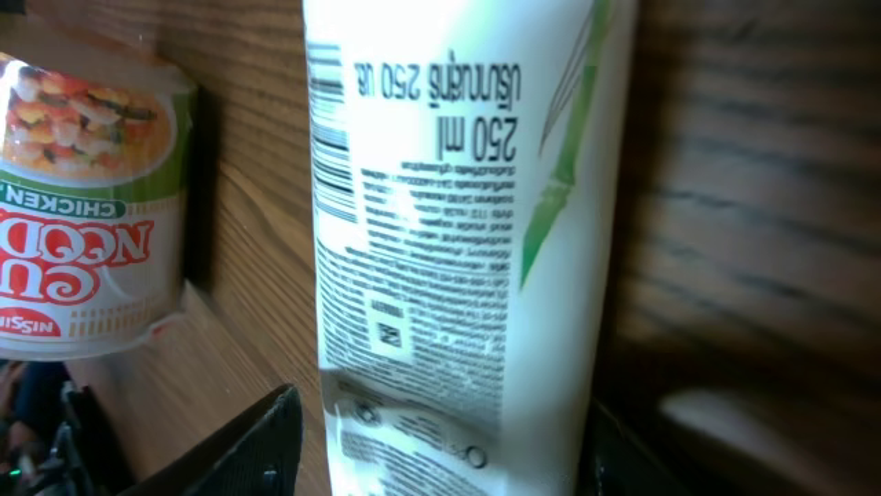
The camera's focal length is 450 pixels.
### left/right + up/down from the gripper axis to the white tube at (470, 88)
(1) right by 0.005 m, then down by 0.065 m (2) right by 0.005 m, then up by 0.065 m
(2) right by 0.005 m, then up by 0.065 m

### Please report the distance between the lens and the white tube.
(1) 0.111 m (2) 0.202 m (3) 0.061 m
(3) 0.061 m

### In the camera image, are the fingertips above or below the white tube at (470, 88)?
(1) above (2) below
(2) below

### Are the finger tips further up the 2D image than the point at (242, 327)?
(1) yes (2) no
(2) no

